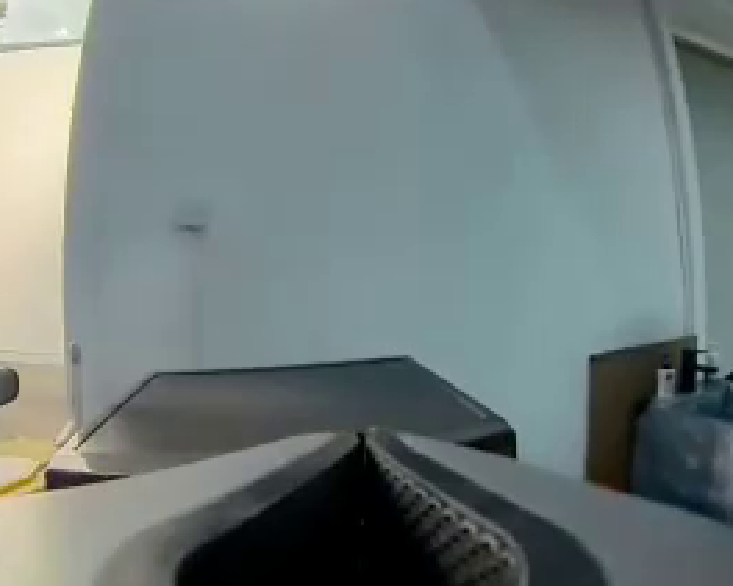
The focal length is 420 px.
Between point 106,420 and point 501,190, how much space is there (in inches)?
49.70

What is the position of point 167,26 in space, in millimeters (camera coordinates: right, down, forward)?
(-622, -799, 1059)

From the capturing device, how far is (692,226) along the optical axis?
1.563m

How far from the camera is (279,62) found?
1147 millimetres

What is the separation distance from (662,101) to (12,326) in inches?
111.33

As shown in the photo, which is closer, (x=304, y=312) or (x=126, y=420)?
(x=126, y=420)

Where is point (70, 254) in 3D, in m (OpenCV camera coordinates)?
(-0.833, -0.087, 1.046)

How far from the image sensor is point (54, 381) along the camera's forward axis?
127.4 centimetres

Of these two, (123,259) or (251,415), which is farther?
(123,259)

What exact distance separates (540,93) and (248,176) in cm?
109.1

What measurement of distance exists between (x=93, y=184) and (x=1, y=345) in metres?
0.779

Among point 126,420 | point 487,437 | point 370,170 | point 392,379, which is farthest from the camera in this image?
point 370,170

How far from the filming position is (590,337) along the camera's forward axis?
146.5cm

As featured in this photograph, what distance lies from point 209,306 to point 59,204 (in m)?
0.759

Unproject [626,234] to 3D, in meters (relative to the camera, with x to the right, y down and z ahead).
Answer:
(1.032, -0.207, 1.494)

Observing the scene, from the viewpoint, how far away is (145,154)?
1.080m

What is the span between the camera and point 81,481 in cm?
42.6

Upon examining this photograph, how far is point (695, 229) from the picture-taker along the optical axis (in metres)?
1.569

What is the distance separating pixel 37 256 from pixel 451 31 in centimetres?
168.6

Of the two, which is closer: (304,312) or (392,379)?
(392,379)

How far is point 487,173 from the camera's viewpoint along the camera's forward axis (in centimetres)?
132.8

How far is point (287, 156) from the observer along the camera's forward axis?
117.4cm

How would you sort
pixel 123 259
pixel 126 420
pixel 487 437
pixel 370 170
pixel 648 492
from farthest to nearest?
1. pixel 648 492
2. pixel 370 170
3. pixel 123 259
4. pixel 126 420
5. pixel 487 437
